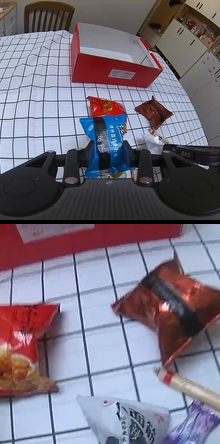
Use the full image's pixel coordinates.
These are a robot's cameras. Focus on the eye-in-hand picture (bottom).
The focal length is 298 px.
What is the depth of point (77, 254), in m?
0.324
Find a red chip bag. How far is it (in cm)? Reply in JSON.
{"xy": [0, 350], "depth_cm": 21.9}
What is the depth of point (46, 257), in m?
0.319
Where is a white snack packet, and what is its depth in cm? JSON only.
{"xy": [129, 421], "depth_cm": 14.6}
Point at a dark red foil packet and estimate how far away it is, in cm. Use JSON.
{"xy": [181, 310], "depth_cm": 22.5}
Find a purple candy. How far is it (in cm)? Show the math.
Pixel: (193, 429)
Endpoints: (178, 424), (205, 441)
Apparent size = sqrt((205 - 178)^2 + (441 - 424)^2) = 32 px
Real size: about 2.6 cm
Depth = focal length * real size / apparent size = 298 * 2.6 / 32 = 24.2 cm
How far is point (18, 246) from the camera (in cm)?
29.1
